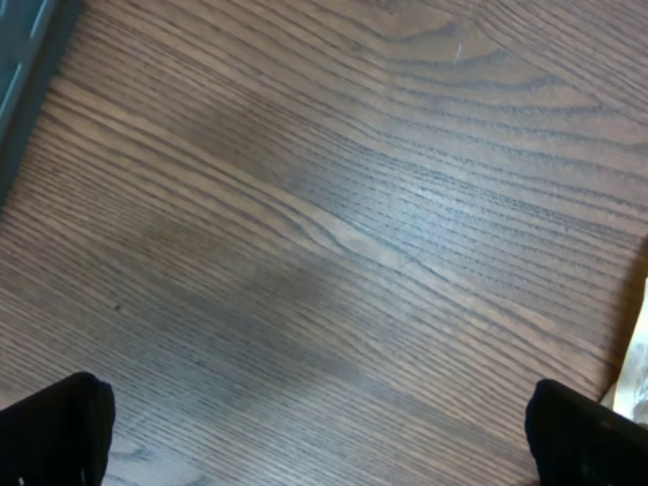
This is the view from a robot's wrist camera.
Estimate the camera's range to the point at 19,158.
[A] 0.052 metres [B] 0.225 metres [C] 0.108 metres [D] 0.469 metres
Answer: B
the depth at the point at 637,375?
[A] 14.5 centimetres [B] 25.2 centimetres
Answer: B
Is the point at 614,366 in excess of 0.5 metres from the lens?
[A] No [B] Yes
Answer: A
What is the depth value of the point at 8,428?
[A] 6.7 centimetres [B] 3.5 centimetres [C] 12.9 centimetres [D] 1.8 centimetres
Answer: A
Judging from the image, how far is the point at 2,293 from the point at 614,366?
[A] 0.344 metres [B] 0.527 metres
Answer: A
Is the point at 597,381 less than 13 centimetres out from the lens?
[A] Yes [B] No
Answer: B
